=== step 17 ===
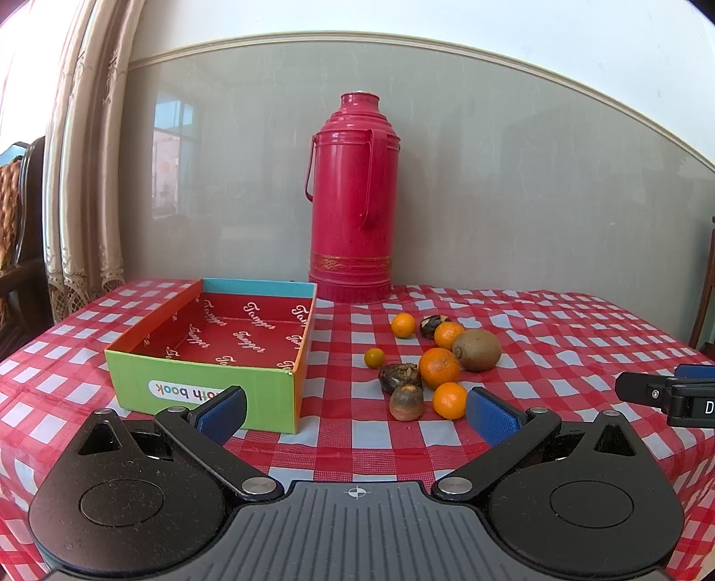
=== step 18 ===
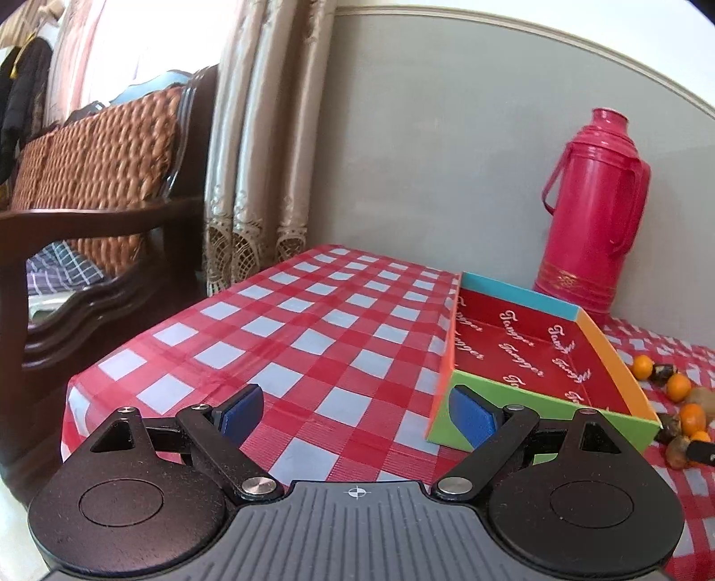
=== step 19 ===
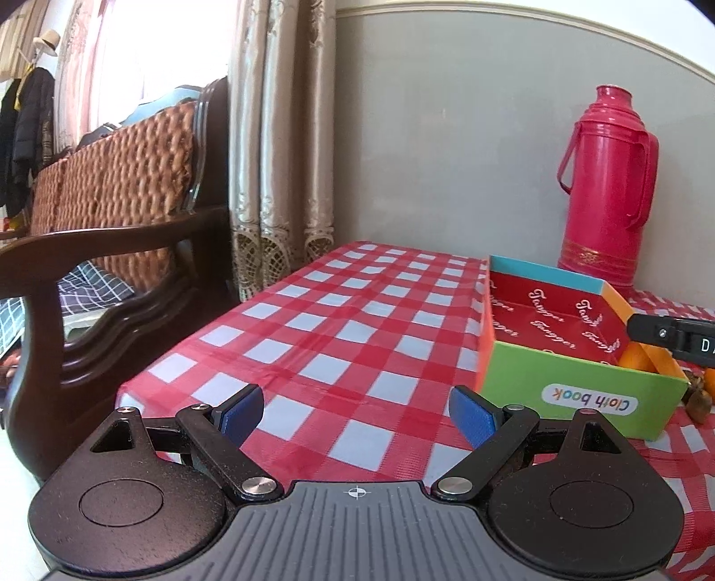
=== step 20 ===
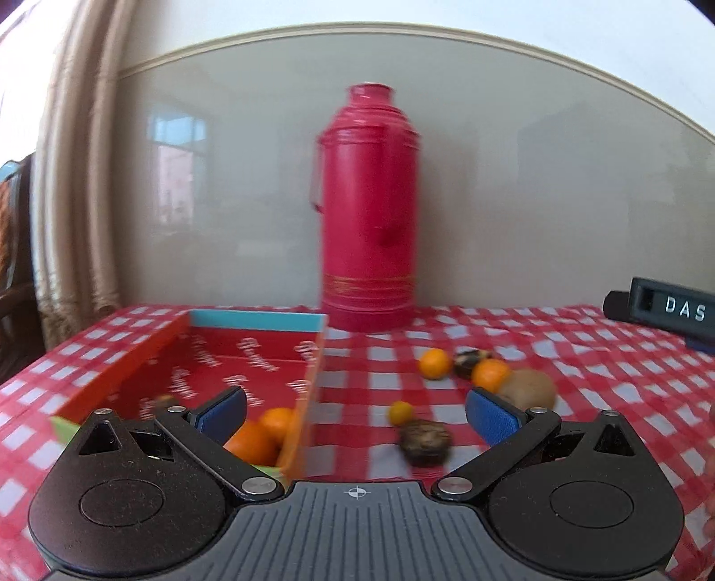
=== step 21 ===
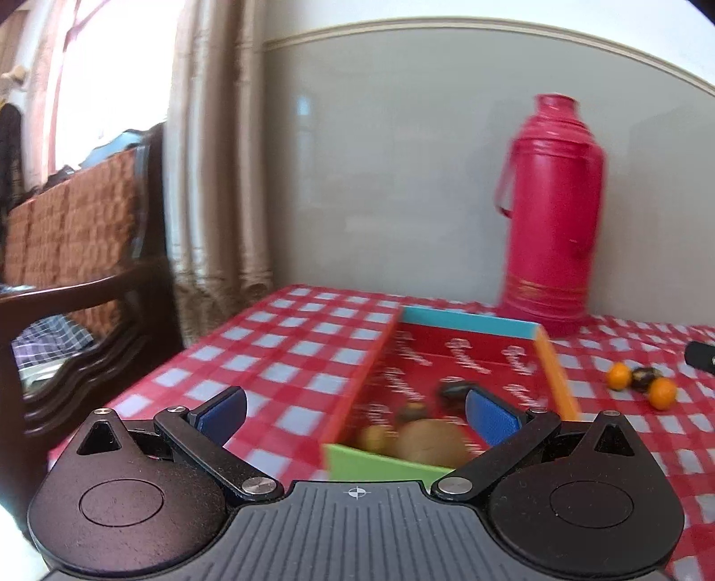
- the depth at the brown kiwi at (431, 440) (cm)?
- about 20.6 cm
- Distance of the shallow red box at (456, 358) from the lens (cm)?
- about 38.7 cm
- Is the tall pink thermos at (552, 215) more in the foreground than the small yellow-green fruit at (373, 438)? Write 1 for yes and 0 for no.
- 0
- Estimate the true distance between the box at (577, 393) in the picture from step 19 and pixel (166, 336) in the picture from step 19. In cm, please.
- about 68.2 cm
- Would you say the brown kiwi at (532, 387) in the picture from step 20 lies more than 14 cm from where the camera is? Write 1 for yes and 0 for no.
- 1
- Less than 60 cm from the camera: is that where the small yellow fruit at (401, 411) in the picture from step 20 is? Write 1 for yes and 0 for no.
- 1
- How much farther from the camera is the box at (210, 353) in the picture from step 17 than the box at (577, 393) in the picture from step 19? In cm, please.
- 17.3 cm
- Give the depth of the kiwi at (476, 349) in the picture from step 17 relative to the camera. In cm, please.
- about 34.6 cm
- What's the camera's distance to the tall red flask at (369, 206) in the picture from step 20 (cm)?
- about 42.3 cm
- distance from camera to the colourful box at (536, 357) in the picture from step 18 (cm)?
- about 33.6 cm
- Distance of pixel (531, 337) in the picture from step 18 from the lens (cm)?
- about 38.3 cm
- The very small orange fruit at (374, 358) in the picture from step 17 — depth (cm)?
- about 35.5 cm
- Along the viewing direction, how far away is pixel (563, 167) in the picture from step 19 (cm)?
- about 46.5 cm
